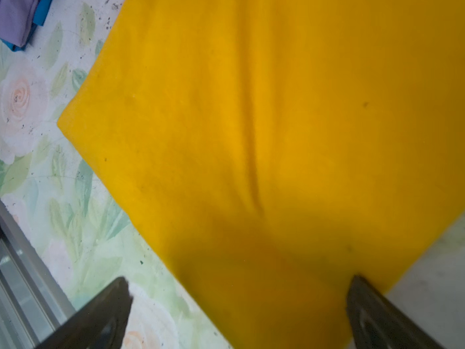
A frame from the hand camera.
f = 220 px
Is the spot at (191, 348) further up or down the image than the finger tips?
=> In the image, the spot at (191, 348) appears further down.
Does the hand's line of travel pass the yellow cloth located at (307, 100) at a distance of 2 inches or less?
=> nope
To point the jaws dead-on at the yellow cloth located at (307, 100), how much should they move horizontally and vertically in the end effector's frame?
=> It's 33 millimeters to the right and 65 millimeters up in the gripper's frame.
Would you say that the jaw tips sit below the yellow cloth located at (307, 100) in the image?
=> Yep.
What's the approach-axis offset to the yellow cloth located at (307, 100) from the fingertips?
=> The yellow cloth located at (307, 100): 40 millimeters.
